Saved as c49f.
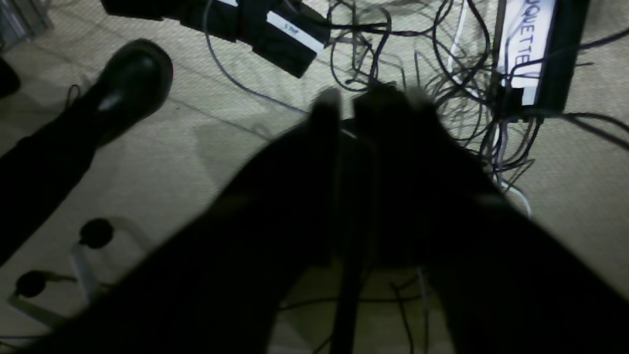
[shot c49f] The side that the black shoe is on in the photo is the left.
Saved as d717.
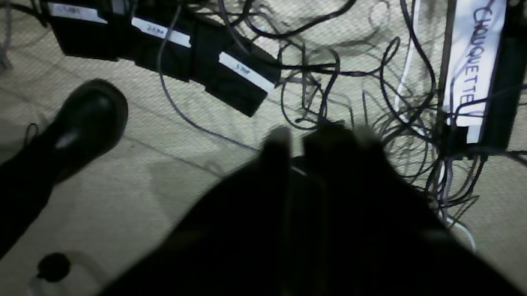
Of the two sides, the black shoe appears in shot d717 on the left.
